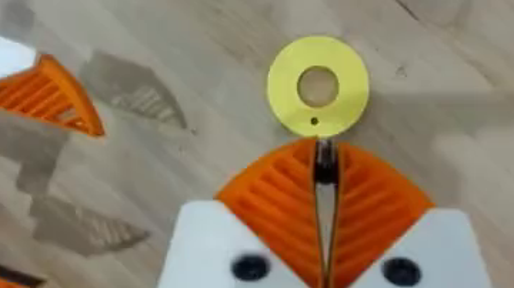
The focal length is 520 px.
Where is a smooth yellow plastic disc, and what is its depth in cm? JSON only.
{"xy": [319, 50], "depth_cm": 45.1}
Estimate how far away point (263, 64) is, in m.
0.468
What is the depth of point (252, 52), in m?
0.467
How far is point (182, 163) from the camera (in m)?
0.475
